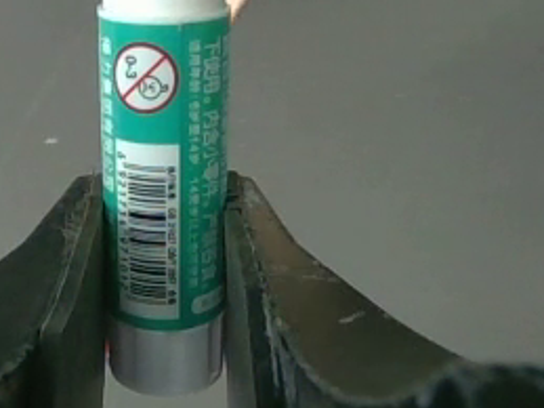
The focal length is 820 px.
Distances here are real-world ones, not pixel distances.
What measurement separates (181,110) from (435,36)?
8.07 inches

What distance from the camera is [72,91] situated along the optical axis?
0.451m

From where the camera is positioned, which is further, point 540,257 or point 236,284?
point 540,257

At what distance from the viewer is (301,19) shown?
1.109 ft

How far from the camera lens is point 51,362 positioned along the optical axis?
7.7 cm

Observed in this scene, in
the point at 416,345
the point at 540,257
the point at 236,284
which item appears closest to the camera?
the point at 416,345

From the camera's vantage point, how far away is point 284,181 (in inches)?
14.44

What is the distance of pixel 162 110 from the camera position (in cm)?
11.6

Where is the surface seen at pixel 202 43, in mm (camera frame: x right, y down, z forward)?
(-10, -23, 114)

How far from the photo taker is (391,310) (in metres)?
0.347

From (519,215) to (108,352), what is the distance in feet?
0.670

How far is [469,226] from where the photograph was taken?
0.315 metres

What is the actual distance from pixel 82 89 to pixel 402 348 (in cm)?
38.9

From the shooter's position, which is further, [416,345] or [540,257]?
[540,257]

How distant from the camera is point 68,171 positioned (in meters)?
0.471

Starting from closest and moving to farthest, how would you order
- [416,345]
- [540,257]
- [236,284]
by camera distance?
[416,345], [236,284], [540,257]

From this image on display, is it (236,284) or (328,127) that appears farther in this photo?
(328,127)

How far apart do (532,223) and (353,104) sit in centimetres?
8.0

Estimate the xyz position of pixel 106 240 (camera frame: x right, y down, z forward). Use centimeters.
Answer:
(-2.6, 0.6, 12.7)

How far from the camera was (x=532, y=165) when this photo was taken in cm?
29.4

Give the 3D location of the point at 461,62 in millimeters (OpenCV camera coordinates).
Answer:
(67, -51, 299)

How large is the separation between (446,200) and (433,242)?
0.018 metres

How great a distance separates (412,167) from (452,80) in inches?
1.51
